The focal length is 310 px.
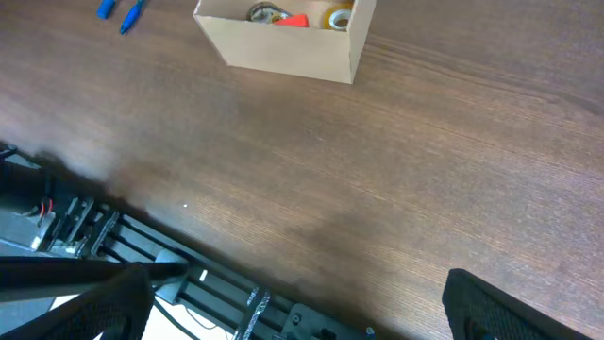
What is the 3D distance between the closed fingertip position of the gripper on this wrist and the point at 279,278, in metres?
0.28

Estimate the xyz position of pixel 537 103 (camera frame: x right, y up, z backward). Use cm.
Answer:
(27.6, 7.6, -35.2)

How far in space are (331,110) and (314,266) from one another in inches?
7.81

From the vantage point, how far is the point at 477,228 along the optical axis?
327 millimetres

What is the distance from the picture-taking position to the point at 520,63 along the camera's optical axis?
369 millimetres

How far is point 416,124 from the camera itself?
374mm

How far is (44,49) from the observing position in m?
0.56

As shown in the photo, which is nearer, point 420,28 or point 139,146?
point 420,28

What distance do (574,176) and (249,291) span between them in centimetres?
37.2

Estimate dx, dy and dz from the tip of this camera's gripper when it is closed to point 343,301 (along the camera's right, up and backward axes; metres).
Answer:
(0.048, -0.111, -0.240)

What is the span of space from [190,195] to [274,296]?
17.5 cm

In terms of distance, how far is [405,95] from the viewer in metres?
0.39

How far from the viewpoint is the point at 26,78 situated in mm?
547

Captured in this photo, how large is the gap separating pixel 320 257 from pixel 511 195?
8.65 inches

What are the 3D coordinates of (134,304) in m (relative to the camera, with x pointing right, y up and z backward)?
(-0.046, -0.038, -0.085)

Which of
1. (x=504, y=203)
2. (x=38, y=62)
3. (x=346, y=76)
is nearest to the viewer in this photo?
(x=504, y=203)

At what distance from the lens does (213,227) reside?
1.283ft

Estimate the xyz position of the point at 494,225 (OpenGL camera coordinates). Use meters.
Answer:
(0.208, -0.060, -0.325)

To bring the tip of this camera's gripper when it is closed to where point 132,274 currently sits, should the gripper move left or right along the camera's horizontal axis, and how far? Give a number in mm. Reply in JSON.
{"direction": "left", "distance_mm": 46}

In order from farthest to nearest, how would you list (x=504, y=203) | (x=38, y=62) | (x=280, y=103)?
1. (x=38, y=62)
2. (x=280, y=103)
3. (x=504, y=203)

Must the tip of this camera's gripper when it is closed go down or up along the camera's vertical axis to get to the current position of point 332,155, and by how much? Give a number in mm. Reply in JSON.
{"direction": "up", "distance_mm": 52}

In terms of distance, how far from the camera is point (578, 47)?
1.182 feet

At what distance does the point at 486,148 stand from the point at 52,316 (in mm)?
394

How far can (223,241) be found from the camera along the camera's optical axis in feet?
1.26

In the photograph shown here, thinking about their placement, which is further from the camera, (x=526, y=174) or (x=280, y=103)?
(x=280, y=103)

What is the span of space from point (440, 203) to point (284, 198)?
0.594 ft
